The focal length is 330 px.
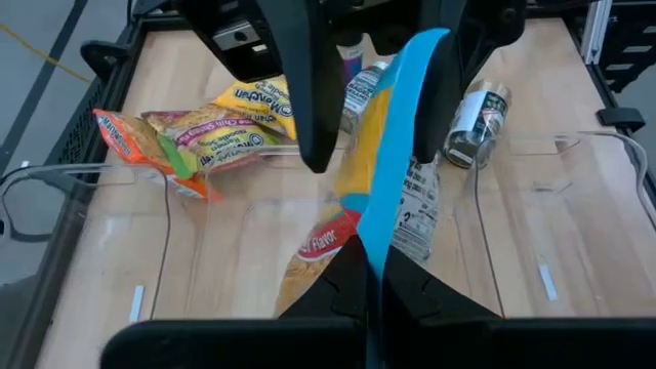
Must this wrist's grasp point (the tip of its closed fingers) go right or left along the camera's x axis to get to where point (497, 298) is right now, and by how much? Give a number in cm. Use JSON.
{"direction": "right", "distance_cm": 17.4}

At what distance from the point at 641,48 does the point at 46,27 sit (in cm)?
261.2

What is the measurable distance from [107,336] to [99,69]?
427mm

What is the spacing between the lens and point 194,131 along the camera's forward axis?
39.8 centimetres

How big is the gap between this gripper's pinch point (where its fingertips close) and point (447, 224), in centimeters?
32.4

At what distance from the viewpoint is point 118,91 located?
0.500 meters

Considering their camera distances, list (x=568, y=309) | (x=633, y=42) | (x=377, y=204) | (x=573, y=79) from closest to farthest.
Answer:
(x=377, y=204), (x=568, y=309), (x=573, y=79), (x=633, y=42)

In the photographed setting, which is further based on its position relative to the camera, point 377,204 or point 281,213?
point 281,213

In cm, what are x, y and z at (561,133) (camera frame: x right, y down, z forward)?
(31.8, -7.5, 45.4)

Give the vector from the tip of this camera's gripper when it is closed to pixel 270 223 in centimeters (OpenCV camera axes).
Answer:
(-8.5, 2.5, 30.2)

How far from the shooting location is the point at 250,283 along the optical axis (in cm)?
38.0

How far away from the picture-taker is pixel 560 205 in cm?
41.2

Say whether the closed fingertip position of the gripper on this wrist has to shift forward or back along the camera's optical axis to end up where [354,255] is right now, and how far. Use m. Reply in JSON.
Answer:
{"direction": "back", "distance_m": 0.023}

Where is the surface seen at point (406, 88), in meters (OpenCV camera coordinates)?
(0.020, -0.026, 0.088)

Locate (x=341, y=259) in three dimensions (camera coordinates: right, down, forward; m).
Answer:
(0.003, 0.018, 0.084)

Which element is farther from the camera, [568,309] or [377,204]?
[568,309]

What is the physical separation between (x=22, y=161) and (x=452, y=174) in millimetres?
1860

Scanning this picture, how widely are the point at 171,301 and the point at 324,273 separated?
0.361m

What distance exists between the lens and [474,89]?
43.6 cm

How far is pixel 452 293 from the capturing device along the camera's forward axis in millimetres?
65

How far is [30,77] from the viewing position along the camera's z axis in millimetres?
1695

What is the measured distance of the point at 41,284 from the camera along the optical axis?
36.6cm

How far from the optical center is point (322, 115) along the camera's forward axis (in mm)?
105

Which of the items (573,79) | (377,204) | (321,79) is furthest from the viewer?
(573,79)

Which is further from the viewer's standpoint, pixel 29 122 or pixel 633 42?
pixel 29 122

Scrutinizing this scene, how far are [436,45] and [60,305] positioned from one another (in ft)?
1.542

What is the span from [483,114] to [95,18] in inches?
91.45
